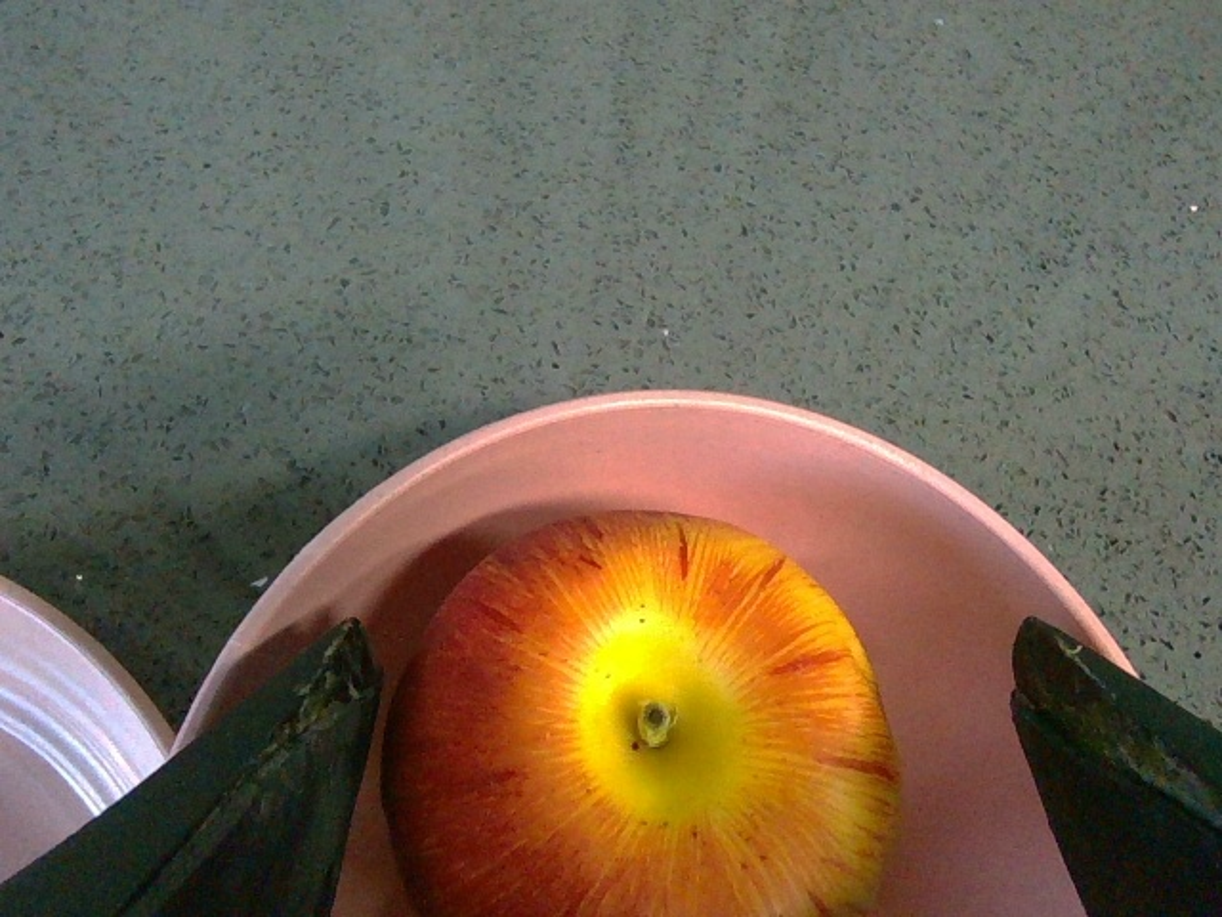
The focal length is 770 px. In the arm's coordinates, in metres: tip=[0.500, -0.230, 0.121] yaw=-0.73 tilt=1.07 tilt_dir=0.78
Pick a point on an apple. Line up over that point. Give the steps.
Apple: at (650, 717)
Where the gripper would land: (677, 629)
Offset right in the picture ≈ -0.005 m
Offset up in the picture ≈ -0.014 m
Picture right, in the arm's axes = (cos(yaw), sin(yaw)) = (cos(-0.73), sin(-0.73)) = (0.745, -0.667)
Picture up, in the arm's axes = (-sin(yaw), cos(yaw)) = (0.667, 0.745)
Move = offset right * picture right + offset up * picture up = -0.005 * (0.745, -0.667) + (-0.014) * (0.667, 0.745) = (-0.013, -0.007) m
Target = tip + move = (0.500, -0.230) + (-0.013, -0.007) = (0.487, -0.237) m
Distance to move = sqrt((-0.013)^2 + (-0.007)^2) = 0.015 m
Lined up before the move (within 0.02 m)? 0.015 < 0.02, so yes
